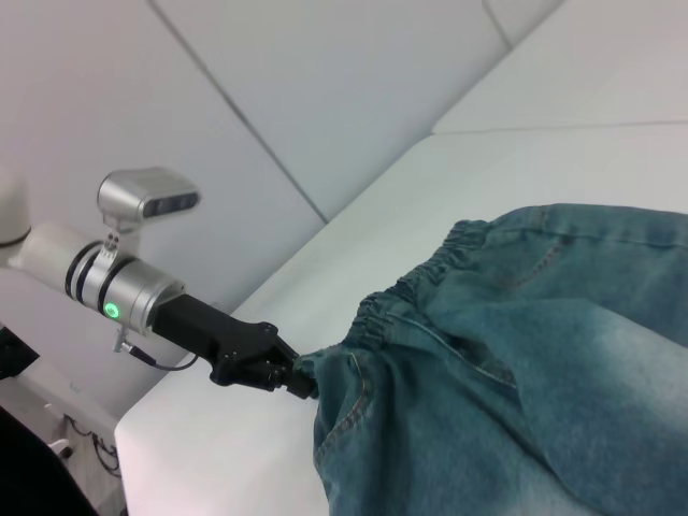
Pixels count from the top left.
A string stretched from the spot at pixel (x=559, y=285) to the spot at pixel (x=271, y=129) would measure 48 centimeters.
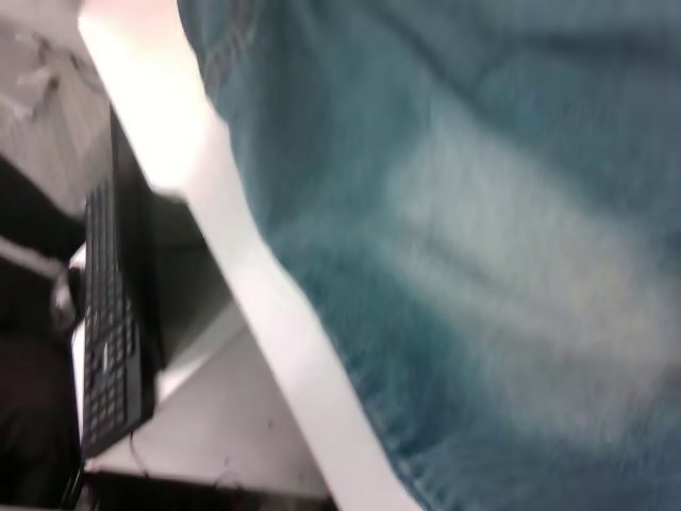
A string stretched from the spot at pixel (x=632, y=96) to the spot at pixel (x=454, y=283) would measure 11 centimeters.
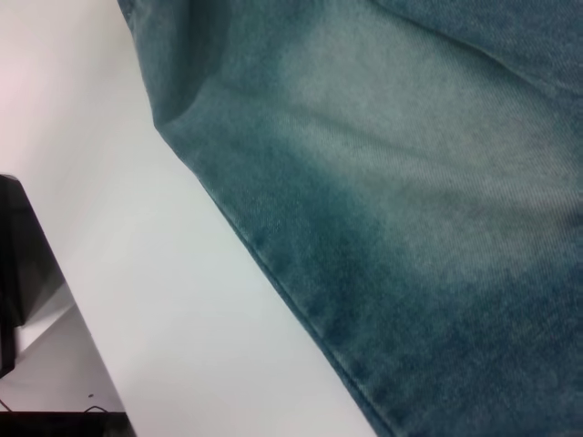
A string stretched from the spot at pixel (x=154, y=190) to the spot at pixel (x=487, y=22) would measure 21 centimeters.
